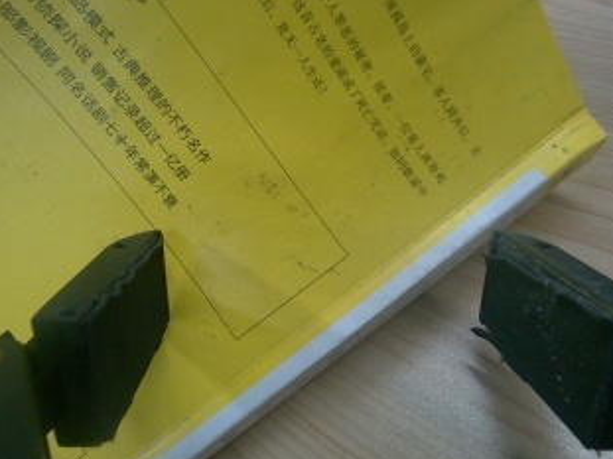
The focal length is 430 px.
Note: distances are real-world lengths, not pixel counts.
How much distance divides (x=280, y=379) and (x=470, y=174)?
0.06 meters

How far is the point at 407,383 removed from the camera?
111mm

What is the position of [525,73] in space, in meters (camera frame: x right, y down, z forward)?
(0.051, -0.036, 0.102)

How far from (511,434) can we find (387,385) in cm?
2.9

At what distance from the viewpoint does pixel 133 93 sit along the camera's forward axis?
0.279ft

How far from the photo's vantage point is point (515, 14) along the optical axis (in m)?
0.10

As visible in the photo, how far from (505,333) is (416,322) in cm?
4.1

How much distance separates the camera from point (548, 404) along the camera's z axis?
0.231 ft

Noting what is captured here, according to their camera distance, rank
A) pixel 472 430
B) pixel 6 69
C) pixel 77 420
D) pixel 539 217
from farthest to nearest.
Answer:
pixel 539 217 → pixel 472 430 → pixel 6 69 → pixel 77 420

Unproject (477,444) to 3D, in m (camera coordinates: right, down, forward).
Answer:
(0.039, 0.049, 0.099)

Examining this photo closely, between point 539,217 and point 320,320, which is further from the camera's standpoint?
point 539,217

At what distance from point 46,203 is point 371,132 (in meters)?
0.07

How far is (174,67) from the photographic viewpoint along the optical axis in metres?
0.09

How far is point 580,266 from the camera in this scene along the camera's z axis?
0.07m

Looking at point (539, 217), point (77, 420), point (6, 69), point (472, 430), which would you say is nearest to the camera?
point (77, 420)

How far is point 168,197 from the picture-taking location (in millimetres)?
89

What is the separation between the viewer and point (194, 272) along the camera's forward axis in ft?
0.30

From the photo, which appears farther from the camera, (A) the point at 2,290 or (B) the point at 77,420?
(A) the point at 2,290

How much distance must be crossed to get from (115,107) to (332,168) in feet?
0.15

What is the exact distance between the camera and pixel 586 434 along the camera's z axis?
63mm

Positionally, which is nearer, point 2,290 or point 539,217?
point 2,290

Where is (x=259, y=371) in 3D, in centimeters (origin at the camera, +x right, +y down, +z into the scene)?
(-1.0, 3.0, 9.1)

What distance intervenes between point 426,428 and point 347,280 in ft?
0.14
